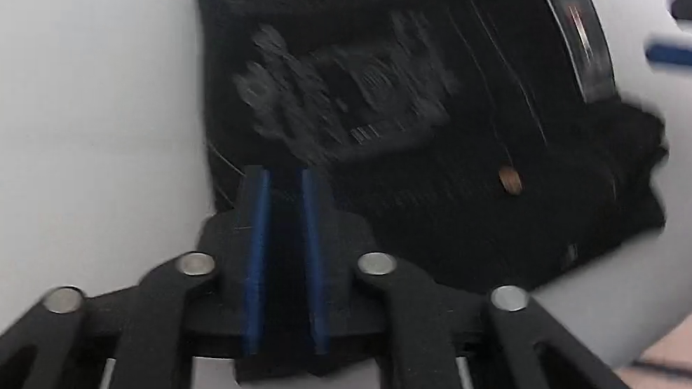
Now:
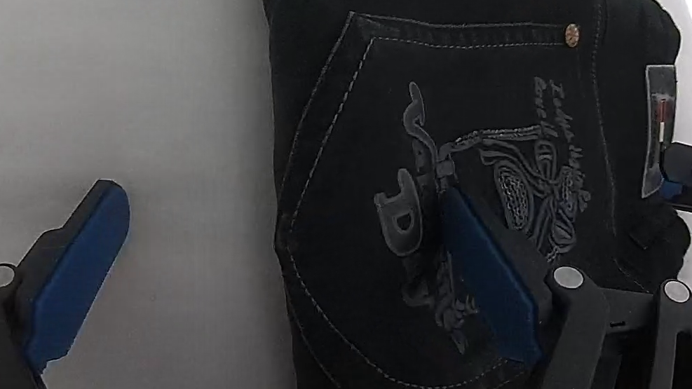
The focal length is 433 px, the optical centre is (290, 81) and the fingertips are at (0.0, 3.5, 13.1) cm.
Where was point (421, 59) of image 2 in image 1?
[281, 16]
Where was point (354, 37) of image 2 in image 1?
[227, 7]
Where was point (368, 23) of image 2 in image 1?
[237, 3]
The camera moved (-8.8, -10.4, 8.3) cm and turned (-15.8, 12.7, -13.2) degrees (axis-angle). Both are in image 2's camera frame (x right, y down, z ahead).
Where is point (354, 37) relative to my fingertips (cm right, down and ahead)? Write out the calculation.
Same point in image 1: (227, 7)
Lens distortion: small
Corrected for the turn = (227, 7) rotated by (15.8, -12.7, 13.2) degrees = (150, -161)
Parallax in x = 150 - 354 = -204 px
Pixels from centre = 150 - 290 = -140 px
Depth = (focal length * move right - pixels from centre * move ahead) / parallax = (433 * (-8.8) - (-140) * 8.3) / (-204) = (-3810.4 - (-1162)) / (-204) = -2648.4 / (-204) = 13.0 cm
Right of the camera = (x - centre x) * depth / focal length = (354 - 290) * 13.0 / 433 = 1.9 cm
Down from the camera = (y - centre y) * depth / focal length = (37 - 81) * 13.0 / 433 = -1.3 cm
Offset = (right, down, depth) - fingertips = (1.9, -1.3, 13.0) - (0.0, 3.5, 13.1) = (1.9, -4.8, -0.1) cm
Between the fingers? no
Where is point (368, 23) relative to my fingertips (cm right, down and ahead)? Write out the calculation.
Same point in image 1: (237, 3)
Lens distortion: small
Corrected for the turn = (237, 3) rotated by (15.8, -12.7, 13.2) degrees = (163, -162)
Parallax in x = 163 - 368 = -205 px
Pixels from centre = 163 - 290 = -127 px
Depth = (focal length * move right - pixels from centre * move ahead) / parallax = (433 * (-8.8) - (-127) * 8.3) / (-205) = (-3810.4 - (-1054.1)) / (-205) = -2756.3 / (-205) = 13.4 cm
Right of the camera = (x - centre x) * depth / focal length = (368 - 290) * 13.4 / 433 = 2.4 cm
Down from the camera = (y - centre y) * depth / focal length = (23 - 81) * 13.4 / 433 = -1.8 cm
Offset = (right, down, depth) - fingertips = (2.4, -1.8, 13.4) - (0.0, 3.5, 13.1) = (2.4, -5.3, 0.3) cm
Between the fingers? no
